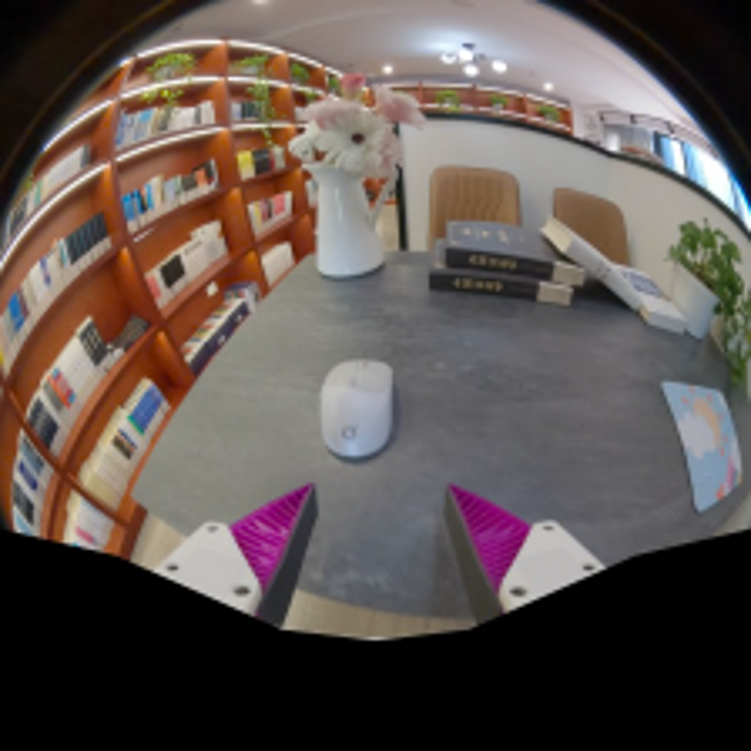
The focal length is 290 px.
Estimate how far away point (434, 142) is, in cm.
102.1
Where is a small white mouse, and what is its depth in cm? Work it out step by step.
Position in the image: (357, 393)
Endpoints: (323, 409), (390, 409)
Size in the image = 390 - 323 = 67 px
Actual size: about 5.7 cm
Distance from the camera = focal length * actual size / size in the image = 290 * 5.7 / 67 = 24.7 cm
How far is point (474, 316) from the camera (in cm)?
37.8
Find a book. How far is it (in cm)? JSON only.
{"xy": [487, 246], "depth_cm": 40.3}
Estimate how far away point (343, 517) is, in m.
0.206
